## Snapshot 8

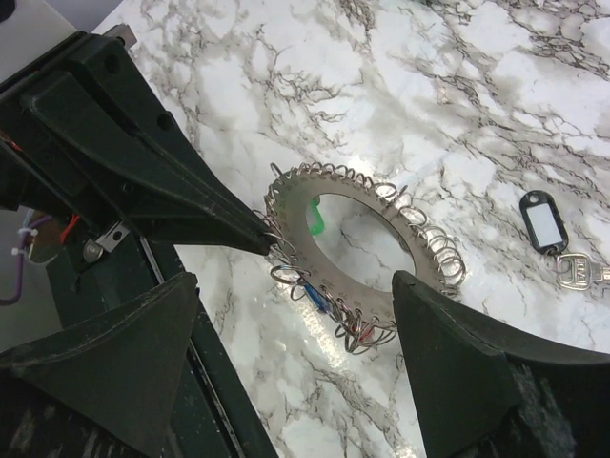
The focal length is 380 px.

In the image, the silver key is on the right.
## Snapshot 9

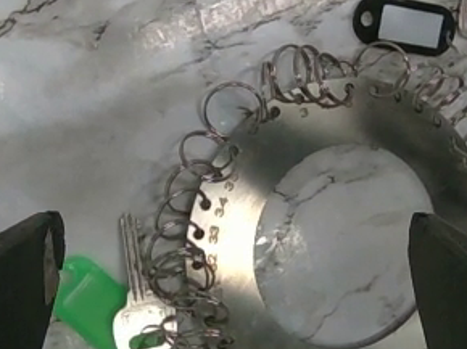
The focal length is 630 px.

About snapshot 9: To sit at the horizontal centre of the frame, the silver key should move right.
